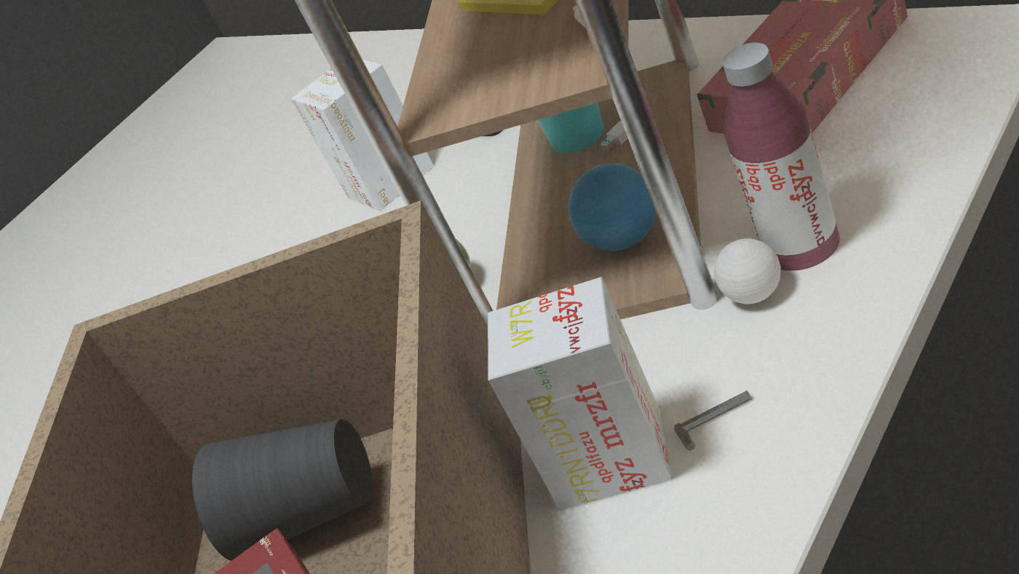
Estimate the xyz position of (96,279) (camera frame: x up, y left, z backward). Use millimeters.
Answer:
(8, 428, -1229)

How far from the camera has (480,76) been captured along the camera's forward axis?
0.82 meters

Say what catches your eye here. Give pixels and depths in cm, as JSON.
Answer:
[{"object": "hex key", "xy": [707, 417], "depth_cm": 76.3}, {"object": "ball", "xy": [747, 271], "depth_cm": 80.3}]

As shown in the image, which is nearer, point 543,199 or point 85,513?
point 85,513

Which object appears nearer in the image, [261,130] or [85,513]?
[85,513]

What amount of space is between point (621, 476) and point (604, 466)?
0.01m

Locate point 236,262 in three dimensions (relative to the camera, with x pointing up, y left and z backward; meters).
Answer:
(0.024, 0.264, -1.147)

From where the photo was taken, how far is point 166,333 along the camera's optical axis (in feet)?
2.65

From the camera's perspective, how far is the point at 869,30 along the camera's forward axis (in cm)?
98.6

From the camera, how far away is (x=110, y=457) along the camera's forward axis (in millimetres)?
782

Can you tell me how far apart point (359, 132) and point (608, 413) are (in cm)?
47.4

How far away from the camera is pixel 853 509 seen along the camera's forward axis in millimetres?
1551

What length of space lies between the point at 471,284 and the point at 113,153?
0.78 meters

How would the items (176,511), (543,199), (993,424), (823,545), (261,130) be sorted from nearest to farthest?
(823,545) < (176,511) < (543,199) < (261,130) < (993,424)

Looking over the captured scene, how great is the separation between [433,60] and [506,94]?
0.10 metres

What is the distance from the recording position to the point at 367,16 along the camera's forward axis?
3.41 meters

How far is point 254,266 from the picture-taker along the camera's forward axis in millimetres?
783

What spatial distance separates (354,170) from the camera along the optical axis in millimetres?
1094
